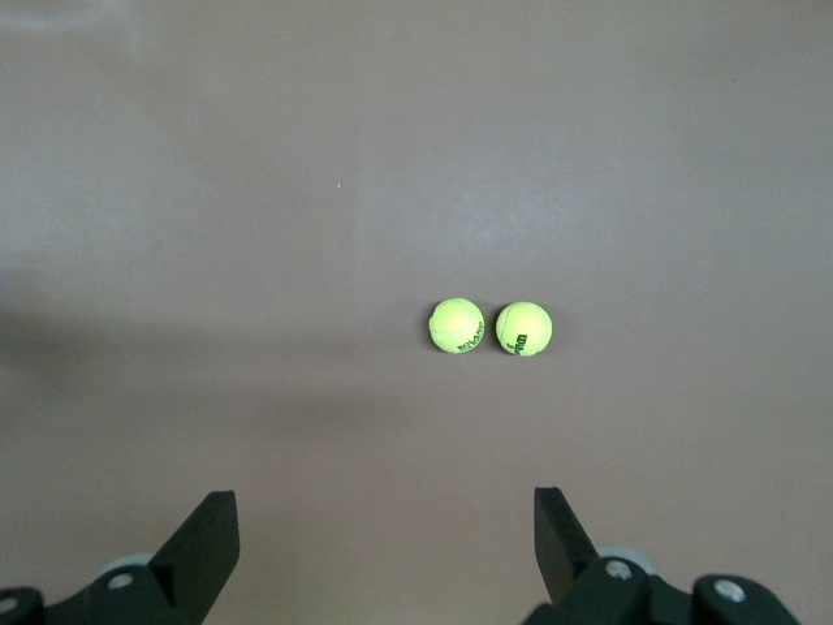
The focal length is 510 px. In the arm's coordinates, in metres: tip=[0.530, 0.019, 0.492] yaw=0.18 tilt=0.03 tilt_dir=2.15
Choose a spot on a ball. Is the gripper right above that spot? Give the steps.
Ball: at (456, 324)
Where the gripper would land: (413, 328)
Offset right in the picture ≈ 0.052 m
Offset up in the picture ≈ 0.012 m
Picture right, in the arm's axes = (cos(yaw), sin(yaw)) = (cos(0.18), sin(0.18)) = (0.984, 0.179)
Picture up, in the arm's axes = (-sin(yaw), cos(yaw)) = (-0.179, 0.984)
Move = offset right × picture right + offset up × picture up = 0.052 × (0.984, 0.179) + 0.012 × (-0.179, 0.984) = (0.049, 0.021) m
New position = tip + move = (0.530, 0.019) + (0.049, 0.021) = (0.579, 0.040) m
Length of the move = √(0.049² + 0.021²) = 0.053 m
Lined up (within 0.02 m)? 0.053 ≥ 0.02, so no
